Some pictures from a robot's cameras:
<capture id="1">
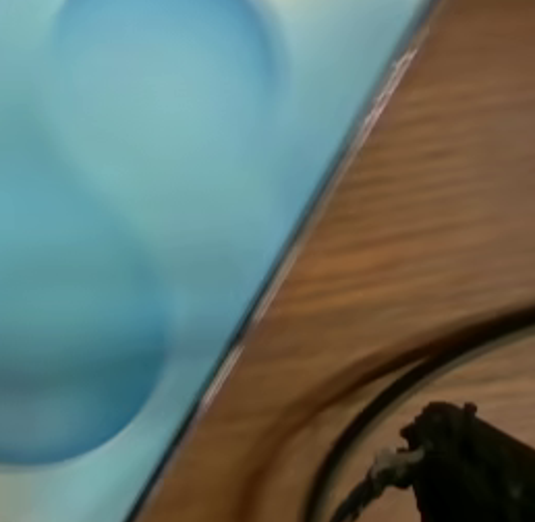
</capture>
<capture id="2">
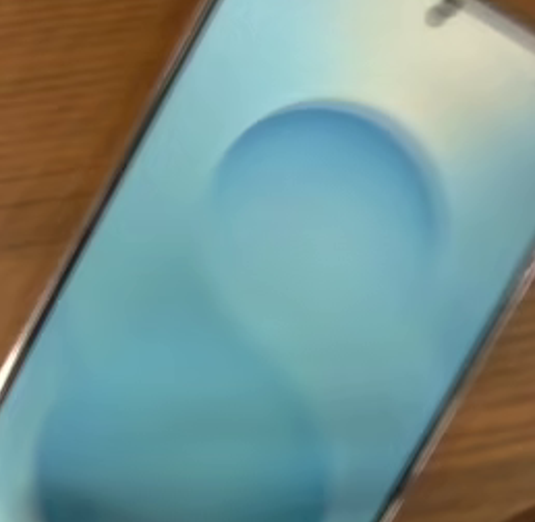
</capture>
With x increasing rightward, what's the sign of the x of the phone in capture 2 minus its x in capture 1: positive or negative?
Positive
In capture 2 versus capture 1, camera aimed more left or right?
Left
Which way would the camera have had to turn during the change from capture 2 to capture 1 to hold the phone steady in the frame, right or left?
Left
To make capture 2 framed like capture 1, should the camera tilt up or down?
Down
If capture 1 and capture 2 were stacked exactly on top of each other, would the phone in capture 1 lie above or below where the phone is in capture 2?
Above
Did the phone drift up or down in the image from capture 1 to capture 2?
Down
